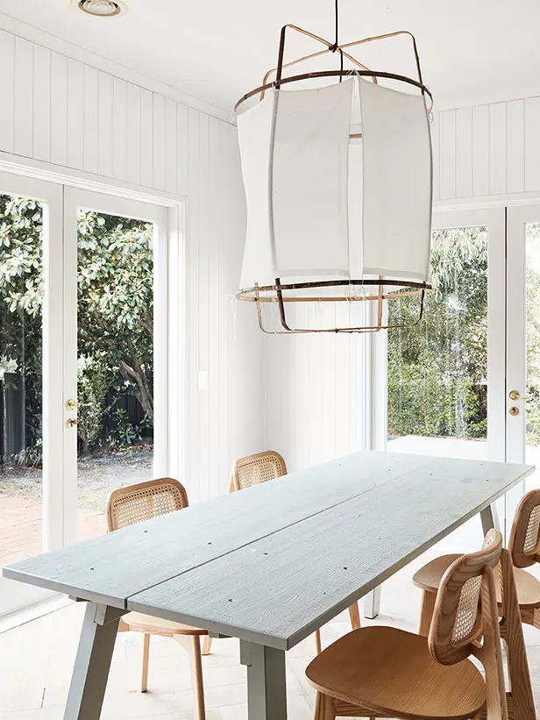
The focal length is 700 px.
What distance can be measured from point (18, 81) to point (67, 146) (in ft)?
1.13

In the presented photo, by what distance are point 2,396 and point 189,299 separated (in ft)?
4.21

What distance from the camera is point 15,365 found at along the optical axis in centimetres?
321

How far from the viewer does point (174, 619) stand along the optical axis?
1460 millimetres

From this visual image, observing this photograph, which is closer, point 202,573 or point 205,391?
point 202,573

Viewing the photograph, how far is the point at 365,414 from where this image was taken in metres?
4.41

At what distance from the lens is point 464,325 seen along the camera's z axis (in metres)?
4.21

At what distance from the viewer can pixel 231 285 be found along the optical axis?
4426 millimetres

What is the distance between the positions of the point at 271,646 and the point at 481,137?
3.48 metres

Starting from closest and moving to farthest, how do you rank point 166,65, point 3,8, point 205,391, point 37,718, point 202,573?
point 202,573 < point 37,718 < point 3,8 < point 166,65 < point 205,391

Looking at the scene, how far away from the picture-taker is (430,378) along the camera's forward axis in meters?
4.30

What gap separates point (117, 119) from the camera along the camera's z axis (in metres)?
3.54

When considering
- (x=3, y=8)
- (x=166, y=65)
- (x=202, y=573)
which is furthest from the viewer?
(x=166, y=65)

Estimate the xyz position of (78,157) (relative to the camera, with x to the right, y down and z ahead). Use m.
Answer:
(-0.91, -0.96, 3.35)

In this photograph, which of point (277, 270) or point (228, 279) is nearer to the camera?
point (277, 270)

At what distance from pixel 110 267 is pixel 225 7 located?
4.68 feet

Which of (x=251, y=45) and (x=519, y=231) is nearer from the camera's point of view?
(x=251, y=45)

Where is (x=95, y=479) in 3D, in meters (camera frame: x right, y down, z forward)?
(-0.90, 0.62, 3.64)

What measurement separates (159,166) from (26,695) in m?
2.62

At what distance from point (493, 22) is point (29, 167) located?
6.93 ft

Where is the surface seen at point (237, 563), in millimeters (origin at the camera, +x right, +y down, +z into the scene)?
(-82, 507, 1753)

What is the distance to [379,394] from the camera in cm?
444

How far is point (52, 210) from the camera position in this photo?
336cm
